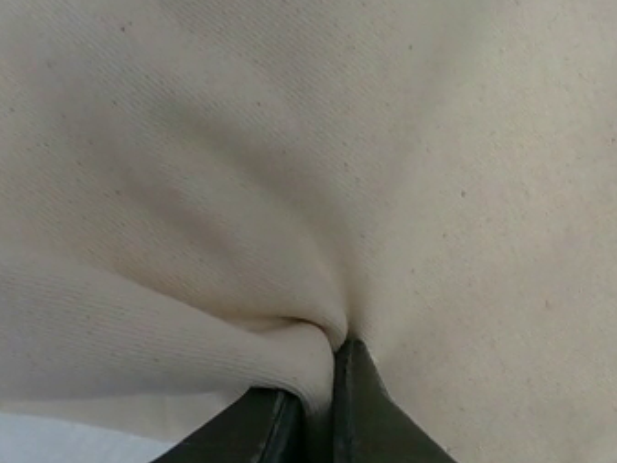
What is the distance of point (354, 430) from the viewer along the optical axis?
0.092m

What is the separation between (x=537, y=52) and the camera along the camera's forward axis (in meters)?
0.164

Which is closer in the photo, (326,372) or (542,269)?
(326,372)

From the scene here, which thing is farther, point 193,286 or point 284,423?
point 193,286

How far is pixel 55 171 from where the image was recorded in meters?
0.153

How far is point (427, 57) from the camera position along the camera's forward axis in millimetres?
158

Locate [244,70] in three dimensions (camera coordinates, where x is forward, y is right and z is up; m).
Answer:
(0.151, -0.013, 0.033)

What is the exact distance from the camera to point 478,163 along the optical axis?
0.547 ft

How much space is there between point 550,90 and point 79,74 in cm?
10.4

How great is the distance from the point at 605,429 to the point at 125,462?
5.25 inches

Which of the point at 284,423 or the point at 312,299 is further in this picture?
the point at 312,299

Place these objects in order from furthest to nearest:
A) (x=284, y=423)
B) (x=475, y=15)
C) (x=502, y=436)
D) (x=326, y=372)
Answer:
1. (x=502, y=436)
2. (x=475, y=15)
3. (x=326, y=372)
4. (x=284, y=423)

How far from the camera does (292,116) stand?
154 millimetres

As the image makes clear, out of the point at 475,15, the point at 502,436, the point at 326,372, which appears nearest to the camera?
the point at 326,372

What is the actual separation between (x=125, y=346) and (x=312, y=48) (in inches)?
2.82

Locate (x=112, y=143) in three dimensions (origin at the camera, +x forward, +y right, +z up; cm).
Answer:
(15.1, -4.0, 1.8)

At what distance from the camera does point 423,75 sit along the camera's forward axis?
0.159 meters

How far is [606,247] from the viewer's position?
17.8 cm

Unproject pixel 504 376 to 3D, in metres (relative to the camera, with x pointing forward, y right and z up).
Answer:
(0.177, 0.049, -0.036)

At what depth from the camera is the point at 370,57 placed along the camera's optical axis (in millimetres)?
155

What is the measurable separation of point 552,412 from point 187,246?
0.104 metres

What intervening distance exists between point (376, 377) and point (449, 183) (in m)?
0.064

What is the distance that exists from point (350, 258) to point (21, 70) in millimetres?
78
